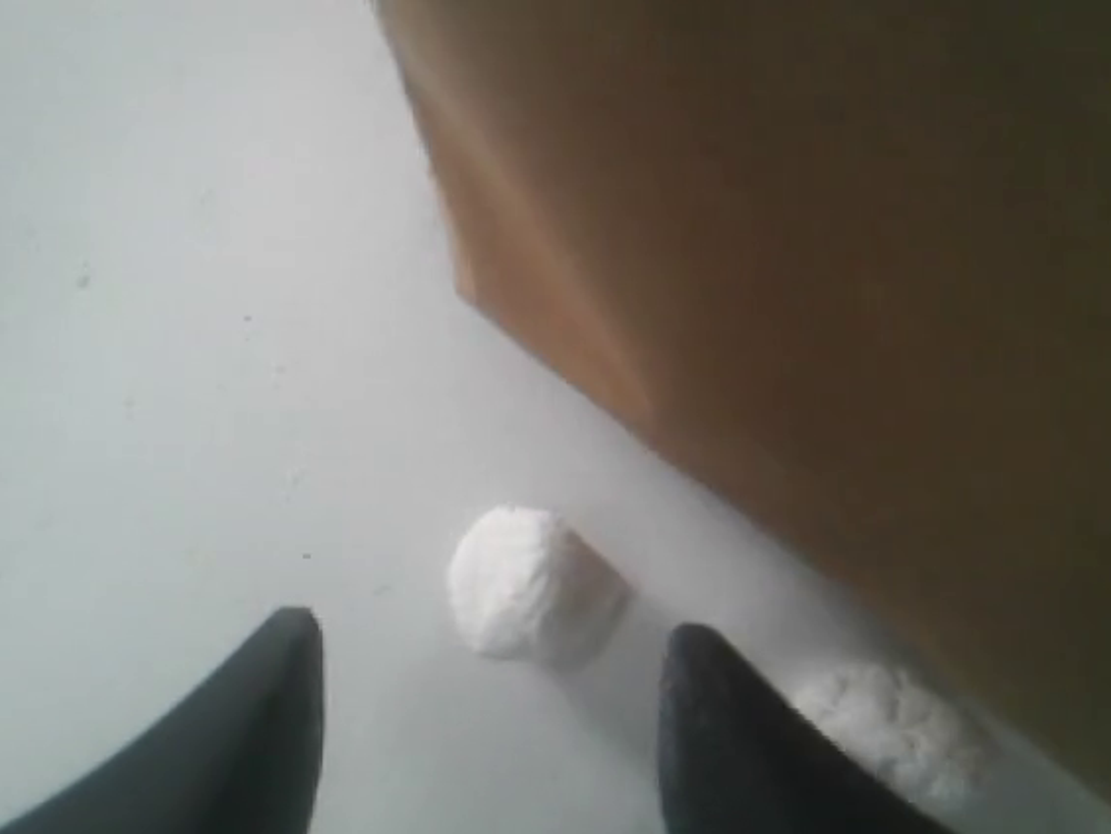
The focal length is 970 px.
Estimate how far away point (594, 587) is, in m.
0.140
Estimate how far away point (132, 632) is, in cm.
14.7
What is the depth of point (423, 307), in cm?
14.7
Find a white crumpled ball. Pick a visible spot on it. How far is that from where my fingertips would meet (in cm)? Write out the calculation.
Where the fingertips would meet: at (492, 685), depth ~ 12.0 cm
White crumpled ball: at (537, 581), depth ~ 12.6 cm
Forward = object depth - fingertip depth = 12.6 - 12.0 = 0.6 cm
Right of the fingertips ~ 0.6 cm
Down from the fingertips ~ -1.2 cm
Straight-line distance = sqrt(forward**2 + right**2 + down**2) = sqrt(0.6**2 + 0.6**2 + (-1.2)**2) = 1.5 cm
